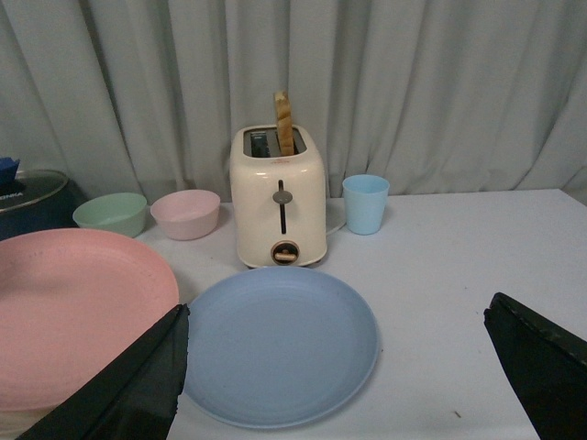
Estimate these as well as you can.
From where the picture was taken, point [513, 324] is about 88 mm away.
The range from the camera to the blue plate near [280, 344] is 412 mm.
The distance of point [274, 139] from the blue plate near [280, 344] is about 304 mm.
From the viewpoint of this photo, point [274, 139] is 560 mm away.
